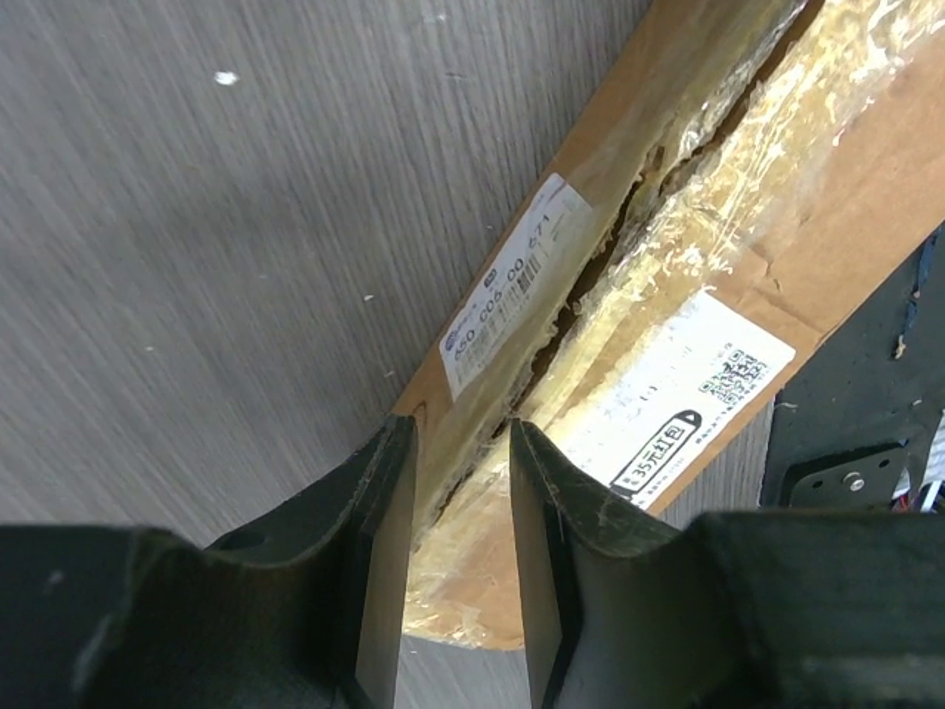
(1) If the image were cropped to keep only x < width / 2, would the part of the box at [749, 173] be cut out?
Solution: yes
(2) Would the centre of the photo get closer to the box at [749, 173] if the box at [749, 173] were nudged slightly rightward?
Solution: no
